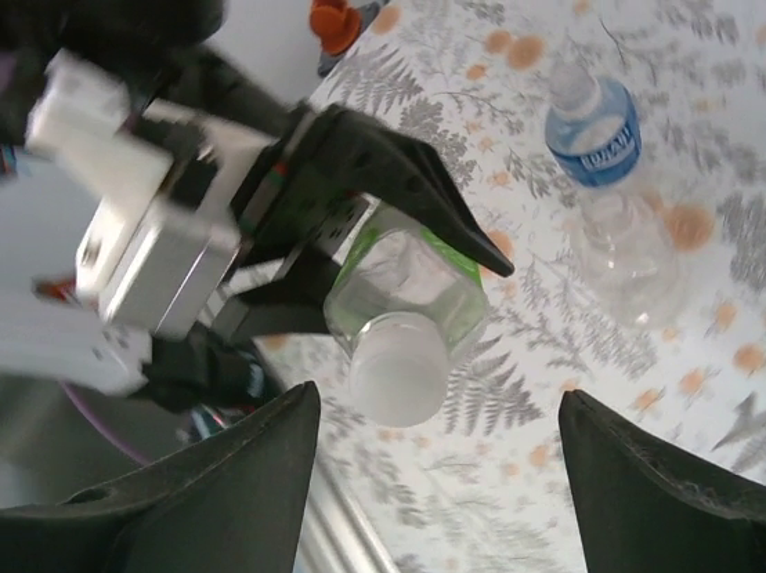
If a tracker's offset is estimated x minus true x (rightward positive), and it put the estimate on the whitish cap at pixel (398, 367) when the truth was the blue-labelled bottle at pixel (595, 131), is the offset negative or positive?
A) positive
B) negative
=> B
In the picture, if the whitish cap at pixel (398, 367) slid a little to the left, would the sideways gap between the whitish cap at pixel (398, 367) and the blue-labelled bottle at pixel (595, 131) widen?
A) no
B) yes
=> B
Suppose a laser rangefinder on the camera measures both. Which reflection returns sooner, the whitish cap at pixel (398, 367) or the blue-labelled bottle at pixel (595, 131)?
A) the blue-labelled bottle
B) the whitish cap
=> B
